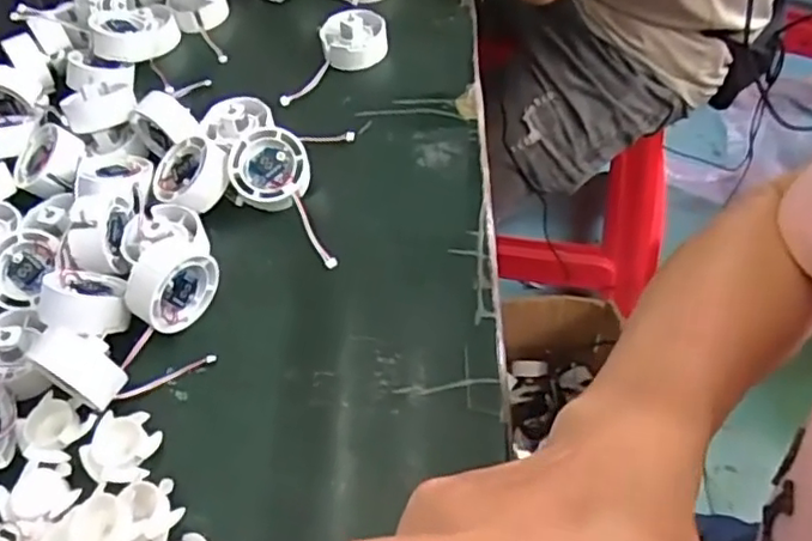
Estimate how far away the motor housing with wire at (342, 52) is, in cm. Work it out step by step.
Opposite edges: (279, 97), (388, 48)
Actual size ≈ 10.0 cm
Size in the image = √((388 − 279)² + (97 − 48)²) = 120 px
Focal length ≈ 710 px
Depth = focal length × actual size ÷ size in the image = 710 × 10.0 ÷ 120 = 59.2 cm
